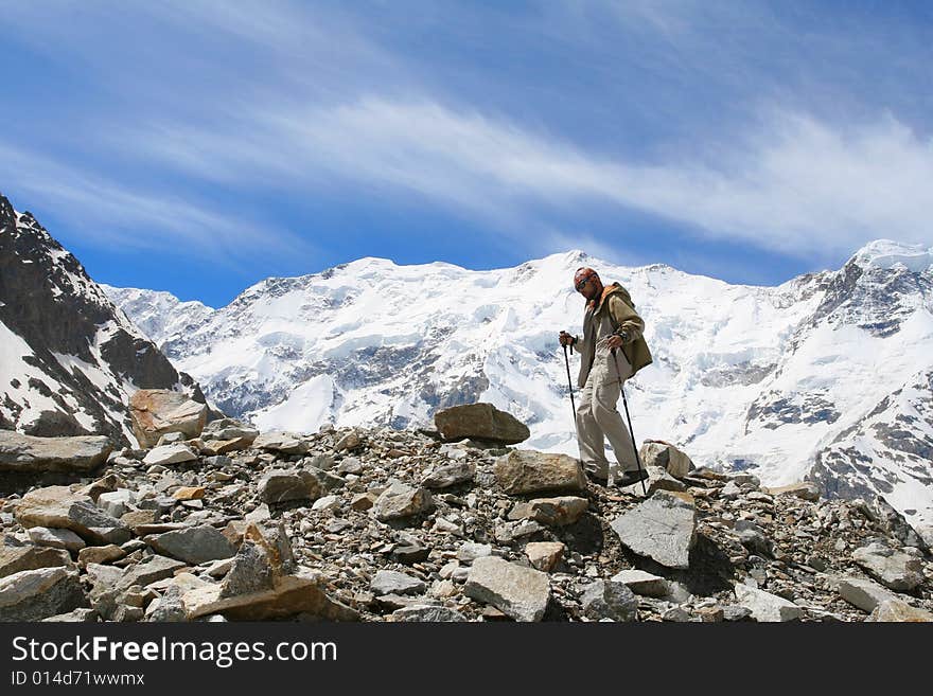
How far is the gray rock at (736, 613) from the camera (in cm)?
762.9
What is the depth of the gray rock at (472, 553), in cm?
854.3
